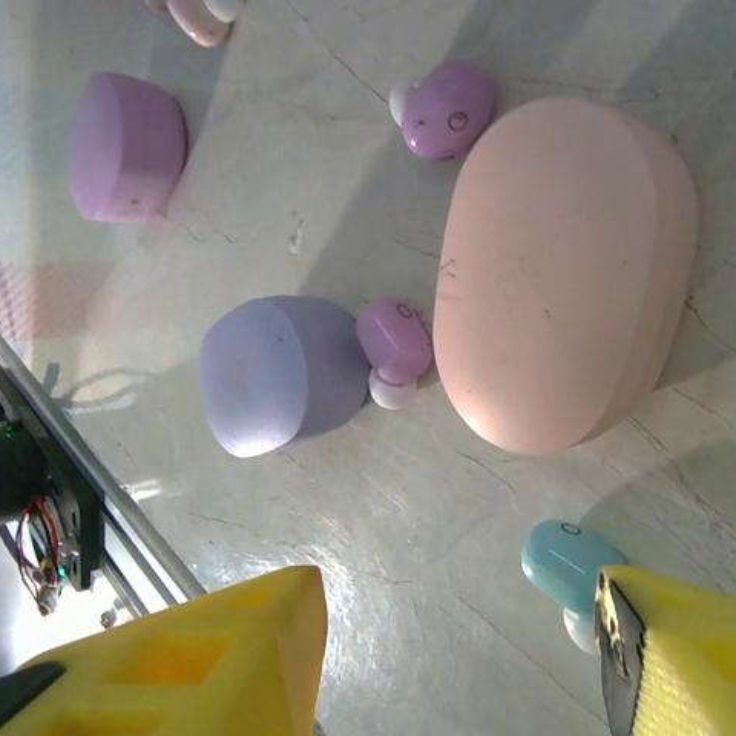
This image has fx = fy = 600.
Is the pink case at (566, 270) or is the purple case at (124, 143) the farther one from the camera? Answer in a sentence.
Comparing the pink case at (566, 270) with the purple case at (124, 143), the object at greater depth is the purple case.
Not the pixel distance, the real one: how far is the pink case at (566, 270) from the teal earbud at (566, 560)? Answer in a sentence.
The distance from the pink case at (566, 270) to the teal earbud at (566, 560) is 2.3 inches.
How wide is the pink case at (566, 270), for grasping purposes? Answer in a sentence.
Side to side, the width of the pink case at (566, 270) is about 1.7 inches.
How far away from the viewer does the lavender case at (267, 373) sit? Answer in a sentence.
The distance from the camera to the lavender case at (267, 373) is 6.0 inches.
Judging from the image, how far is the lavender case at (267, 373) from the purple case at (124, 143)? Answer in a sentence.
Going straight from the lavender case at (267, 373) to the purple case at (124, 143) covers 4.3 inches.
